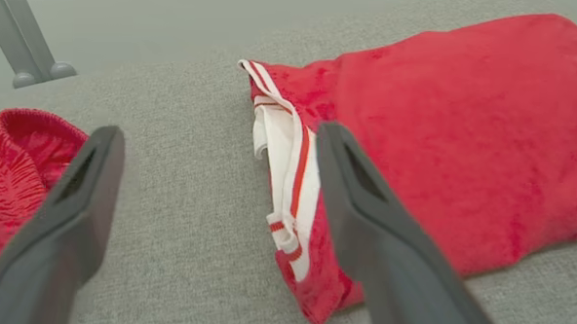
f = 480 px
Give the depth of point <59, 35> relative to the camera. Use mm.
711 mm.

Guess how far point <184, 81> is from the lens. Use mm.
377 mm.

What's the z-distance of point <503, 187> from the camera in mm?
234 mm.

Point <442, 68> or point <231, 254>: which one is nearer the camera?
Point <231, 254>.

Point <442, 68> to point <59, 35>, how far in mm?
642 mm.

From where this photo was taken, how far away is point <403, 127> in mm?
251 mm.

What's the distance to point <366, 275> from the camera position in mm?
89 mm.

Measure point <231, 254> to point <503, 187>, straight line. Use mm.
127 mm.

